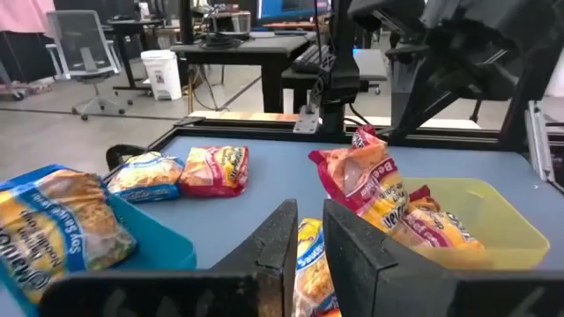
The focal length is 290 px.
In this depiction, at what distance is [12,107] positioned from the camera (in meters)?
3.808

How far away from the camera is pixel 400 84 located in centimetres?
28.3

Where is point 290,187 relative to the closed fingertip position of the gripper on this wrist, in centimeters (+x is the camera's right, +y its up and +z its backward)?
(0.0, -2.4, -36.8)

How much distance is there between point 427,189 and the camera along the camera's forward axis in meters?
0.367

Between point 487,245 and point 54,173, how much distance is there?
1.634 ft

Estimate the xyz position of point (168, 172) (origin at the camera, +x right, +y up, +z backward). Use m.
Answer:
(-0.179, -0.017, -0.441)

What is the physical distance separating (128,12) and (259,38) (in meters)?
4.039

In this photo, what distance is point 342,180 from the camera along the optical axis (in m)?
0.272

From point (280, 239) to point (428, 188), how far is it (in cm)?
35.2

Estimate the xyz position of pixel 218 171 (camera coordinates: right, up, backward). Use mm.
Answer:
(-105, -16, -459)

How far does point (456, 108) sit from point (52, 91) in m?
5.766

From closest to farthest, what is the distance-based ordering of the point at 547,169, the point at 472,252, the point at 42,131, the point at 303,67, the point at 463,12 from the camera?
the point at 463,12 → the point at 472,252 → the point at 547,169 → the point at 303,67 → the point at 42,131

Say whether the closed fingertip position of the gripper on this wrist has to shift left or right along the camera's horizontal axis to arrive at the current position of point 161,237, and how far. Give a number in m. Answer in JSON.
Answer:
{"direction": "left", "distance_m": 0.144}

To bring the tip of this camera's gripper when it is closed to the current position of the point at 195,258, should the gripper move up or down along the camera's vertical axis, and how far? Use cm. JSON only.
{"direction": "down", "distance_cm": 7.4}

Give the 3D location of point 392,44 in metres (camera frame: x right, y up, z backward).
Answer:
(0.109, 0.118, -0.287)

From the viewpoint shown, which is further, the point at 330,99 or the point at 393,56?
the point at 330,99

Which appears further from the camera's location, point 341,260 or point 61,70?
point 61,70

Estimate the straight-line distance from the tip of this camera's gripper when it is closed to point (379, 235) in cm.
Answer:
3.8

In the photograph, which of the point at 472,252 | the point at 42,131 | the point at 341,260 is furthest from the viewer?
the point at 42,131

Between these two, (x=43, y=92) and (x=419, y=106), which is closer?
(x=419, y=106)

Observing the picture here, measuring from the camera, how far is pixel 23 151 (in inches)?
105.30

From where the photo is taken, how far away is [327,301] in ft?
0.853

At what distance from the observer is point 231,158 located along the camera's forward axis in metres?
0.494

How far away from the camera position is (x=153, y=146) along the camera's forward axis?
0.595 m

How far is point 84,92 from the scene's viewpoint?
4.389 m

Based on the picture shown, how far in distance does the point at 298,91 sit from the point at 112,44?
380.0 cm

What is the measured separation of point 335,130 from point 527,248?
1.298 ft
